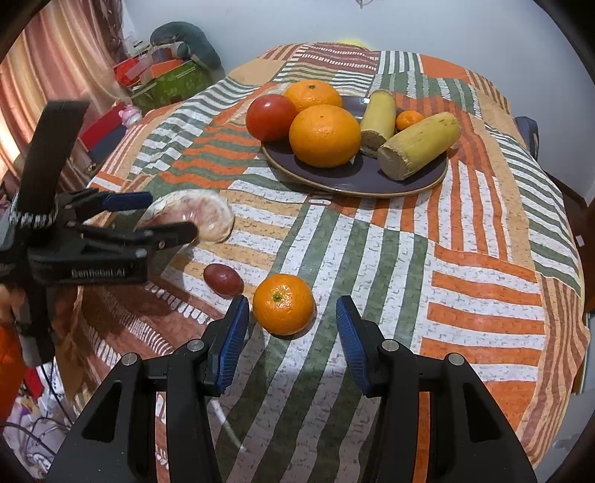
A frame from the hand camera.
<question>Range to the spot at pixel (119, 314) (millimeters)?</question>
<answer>127</answer>
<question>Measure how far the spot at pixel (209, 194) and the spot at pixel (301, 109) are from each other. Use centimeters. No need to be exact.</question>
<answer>12</answer>
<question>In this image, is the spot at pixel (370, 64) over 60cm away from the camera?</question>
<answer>no</answer>
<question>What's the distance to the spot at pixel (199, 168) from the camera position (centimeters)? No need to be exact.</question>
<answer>23</answer>
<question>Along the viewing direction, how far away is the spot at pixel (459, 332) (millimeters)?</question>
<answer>115</answer>
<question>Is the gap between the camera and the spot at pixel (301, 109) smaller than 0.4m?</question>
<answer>yes</answer>
